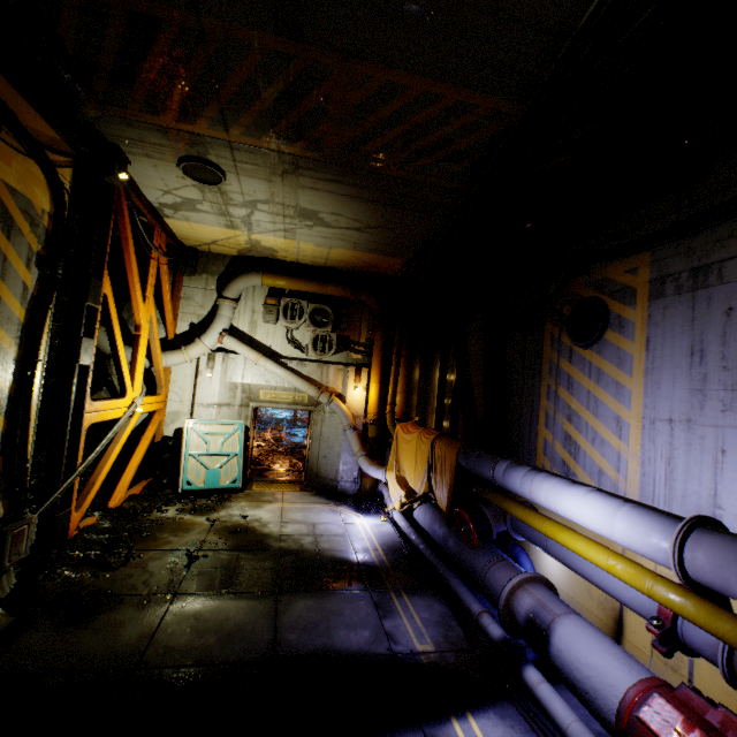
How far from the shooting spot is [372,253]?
10.4m

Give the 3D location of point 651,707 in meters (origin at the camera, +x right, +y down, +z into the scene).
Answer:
(2.54, 3.04, 3.30)

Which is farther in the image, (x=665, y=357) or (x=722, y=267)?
(x=665, y=357)

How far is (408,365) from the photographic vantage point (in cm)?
1177

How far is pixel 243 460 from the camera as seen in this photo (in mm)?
11742

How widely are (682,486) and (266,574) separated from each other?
6.23m

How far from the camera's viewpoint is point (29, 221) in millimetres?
4781

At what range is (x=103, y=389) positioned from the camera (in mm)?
10773

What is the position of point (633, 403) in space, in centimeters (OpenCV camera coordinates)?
(366, 48, 508)

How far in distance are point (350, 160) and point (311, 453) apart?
8.83m

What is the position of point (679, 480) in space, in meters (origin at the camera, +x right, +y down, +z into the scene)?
(3.71, 1.34, 4.39)

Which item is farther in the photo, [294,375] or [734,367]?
[294,375]

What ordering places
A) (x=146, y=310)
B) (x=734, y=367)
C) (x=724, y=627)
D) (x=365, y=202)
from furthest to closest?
1. (x=146, y=310)
2. (x=365, y=202)
3. (x=734, y=367)
4. (x=724, y=627)

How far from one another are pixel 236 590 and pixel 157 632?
1276 mm

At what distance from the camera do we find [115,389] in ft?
35.6

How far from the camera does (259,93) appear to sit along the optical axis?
4957 mm

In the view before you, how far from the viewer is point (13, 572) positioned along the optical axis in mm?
5148

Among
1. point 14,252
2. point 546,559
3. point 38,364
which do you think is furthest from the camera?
point 546,559

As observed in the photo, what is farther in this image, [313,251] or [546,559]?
[313,251]

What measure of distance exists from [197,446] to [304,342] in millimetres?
4405

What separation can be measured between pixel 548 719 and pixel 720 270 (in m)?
5.23

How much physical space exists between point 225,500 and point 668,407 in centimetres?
980

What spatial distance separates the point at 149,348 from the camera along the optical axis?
1107 centimetres
